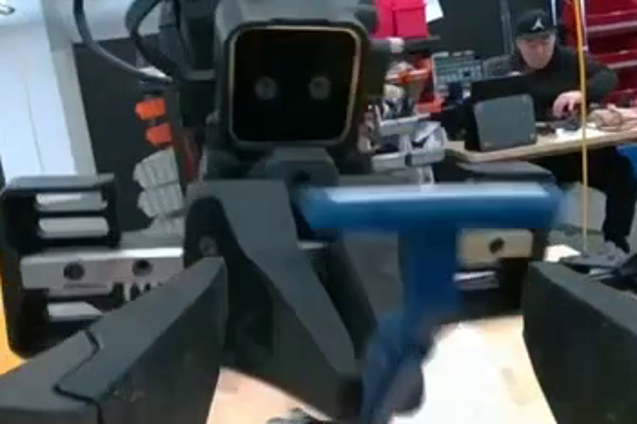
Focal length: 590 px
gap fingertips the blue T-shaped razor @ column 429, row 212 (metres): 0.020
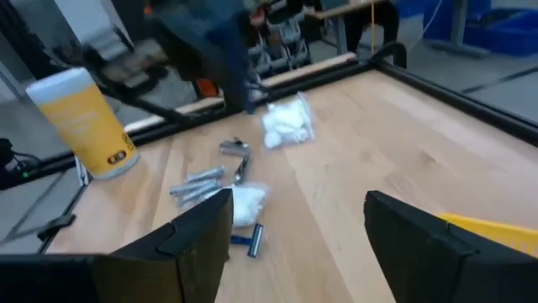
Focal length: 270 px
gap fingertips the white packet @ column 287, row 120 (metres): 0.438
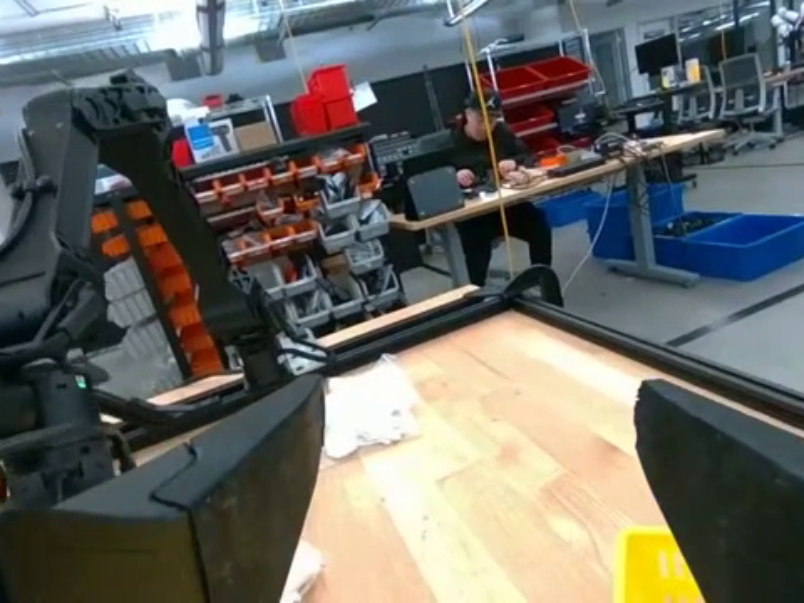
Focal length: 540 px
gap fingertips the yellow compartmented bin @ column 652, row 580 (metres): 0.244
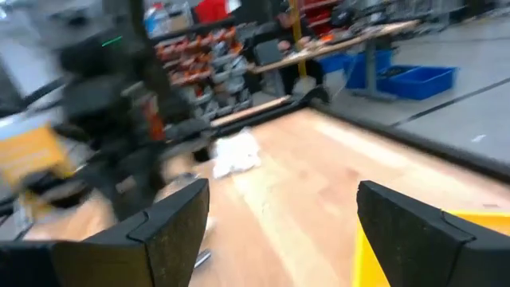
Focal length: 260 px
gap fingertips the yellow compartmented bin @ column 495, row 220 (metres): 0.245
